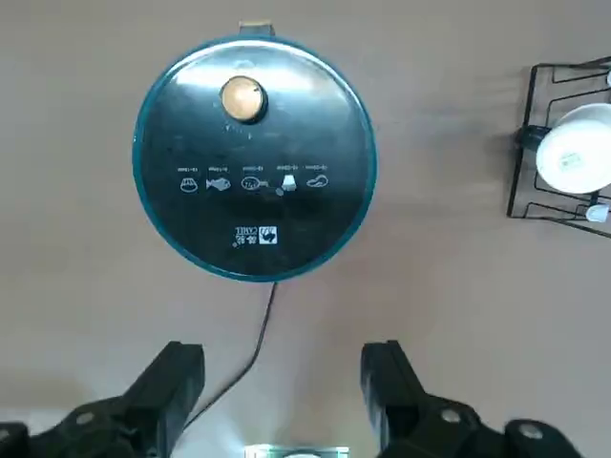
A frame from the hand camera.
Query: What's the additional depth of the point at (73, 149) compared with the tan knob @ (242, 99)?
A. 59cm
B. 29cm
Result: B.
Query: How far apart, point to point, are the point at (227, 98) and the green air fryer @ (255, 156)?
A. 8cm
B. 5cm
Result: B.
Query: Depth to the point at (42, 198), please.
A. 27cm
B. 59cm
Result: B.
